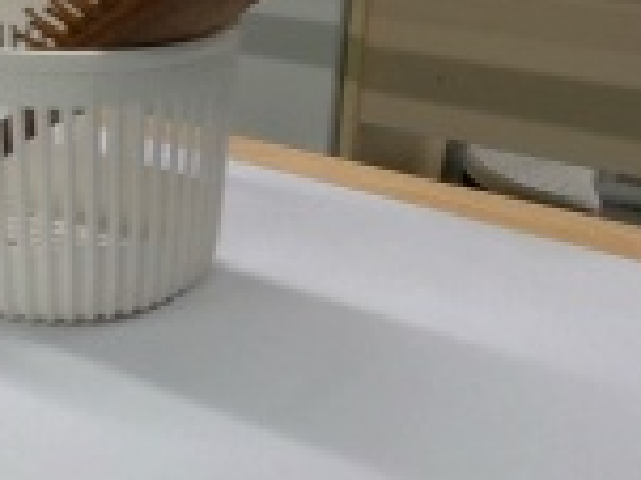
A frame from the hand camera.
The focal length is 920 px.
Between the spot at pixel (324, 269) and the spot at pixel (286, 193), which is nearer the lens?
spot at pixel (324, 269)
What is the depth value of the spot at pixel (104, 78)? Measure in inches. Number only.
11.1
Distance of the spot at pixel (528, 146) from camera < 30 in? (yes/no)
no
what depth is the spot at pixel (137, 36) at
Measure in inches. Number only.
11.0
